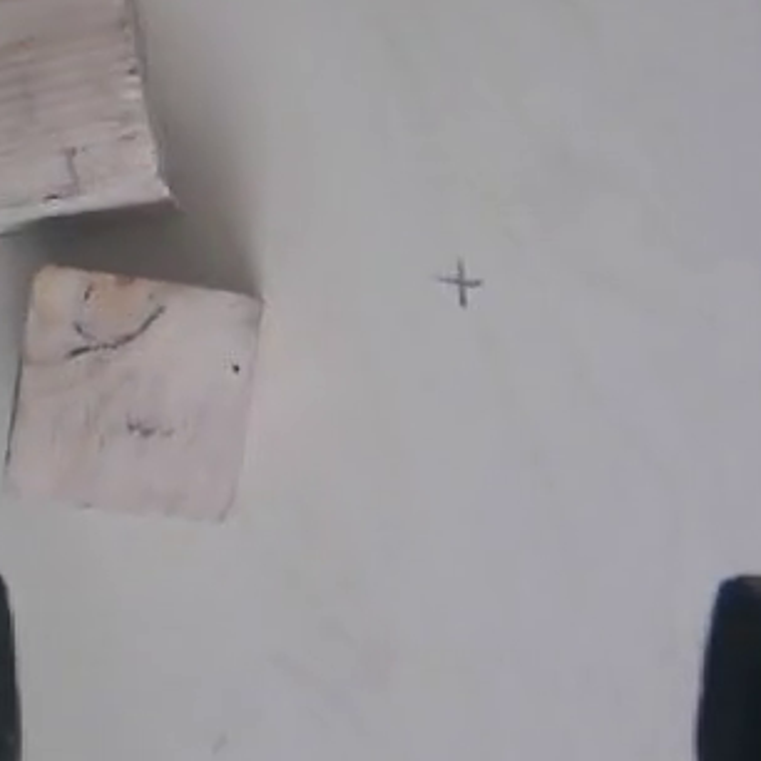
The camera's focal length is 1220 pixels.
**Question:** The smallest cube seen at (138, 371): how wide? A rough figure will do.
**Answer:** I'd say 4 cm.

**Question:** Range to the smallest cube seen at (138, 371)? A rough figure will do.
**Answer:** Depth: 20 cm.

